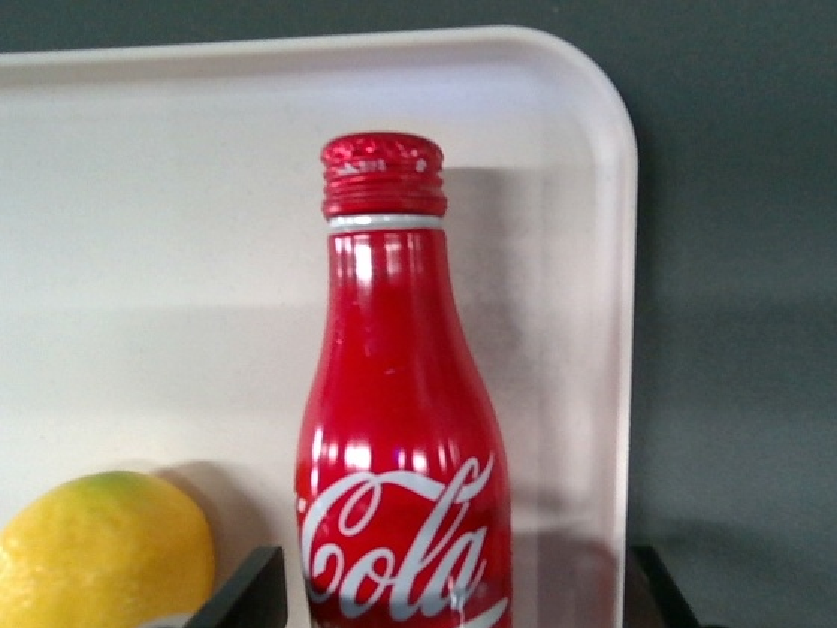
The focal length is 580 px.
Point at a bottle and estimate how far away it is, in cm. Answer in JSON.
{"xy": [404, 509], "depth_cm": 12.1}
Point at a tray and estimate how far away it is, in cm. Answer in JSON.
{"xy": [165, 228], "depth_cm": 17.3}
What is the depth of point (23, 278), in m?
0.180
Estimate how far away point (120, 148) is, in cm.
17.1
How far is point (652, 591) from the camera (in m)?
0.115
